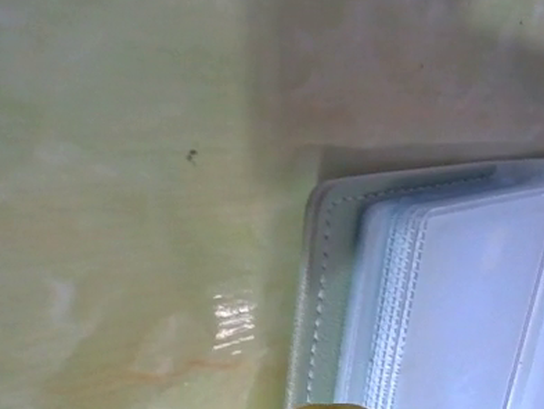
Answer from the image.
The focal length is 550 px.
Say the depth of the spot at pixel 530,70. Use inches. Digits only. 5.1
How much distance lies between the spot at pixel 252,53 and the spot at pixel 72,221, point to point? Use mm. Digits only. 37
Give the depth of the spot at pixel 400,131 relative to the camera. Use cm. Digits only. 11.0
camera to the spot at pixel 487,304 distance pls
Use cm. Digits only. 12.6
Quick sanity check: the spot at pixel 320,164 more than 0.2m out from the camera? no
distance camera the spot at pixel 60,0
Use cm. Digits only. 7.1
